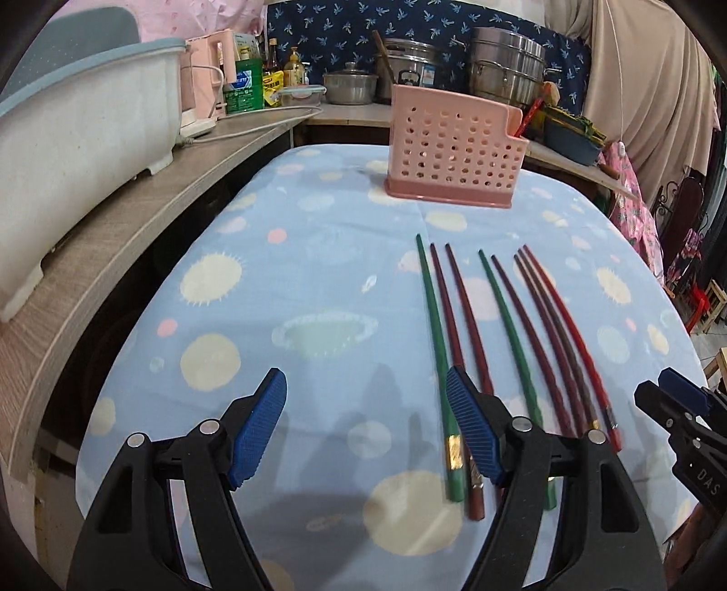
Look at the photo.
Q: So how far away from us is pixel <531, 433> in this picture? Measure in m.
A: 0.065 meters.
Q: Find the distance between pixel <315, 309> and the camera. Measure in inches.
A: 8.2 inches.
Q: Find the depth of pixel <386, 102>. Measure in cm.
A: 79.4 centimeters.
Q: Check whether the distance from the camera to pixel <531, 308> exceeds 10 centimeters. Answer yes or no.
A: Yes.
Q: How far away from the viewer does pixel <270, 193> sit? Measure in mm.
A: 340 millimeters.
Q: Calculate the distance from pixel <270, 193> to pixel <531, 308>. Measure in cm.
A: 33.4 centimeters.
